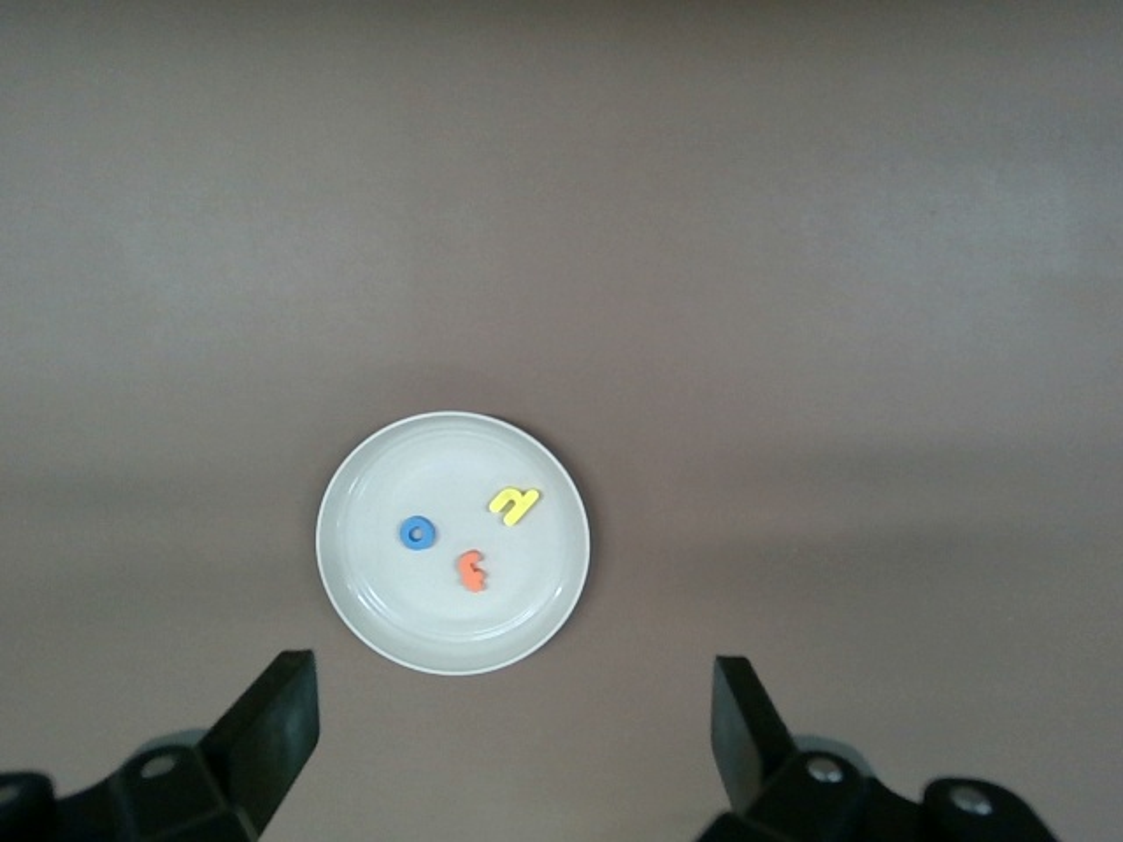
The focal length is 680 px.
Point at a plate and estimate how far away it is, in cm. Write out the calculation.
Location: (453, 525)
Edge pixels: (316, 543), (588, 543)
Size in pixels = 588 - 316 = 272 px
True size ≈ 19.8 cm
Distance = focal length · true size / size in pixels = 680 · 19.8 / 272 = 49.5 cm
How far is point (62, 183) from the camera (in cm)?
48.1
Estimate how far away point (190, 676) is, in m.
0.533
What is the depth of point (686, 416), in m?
0.502
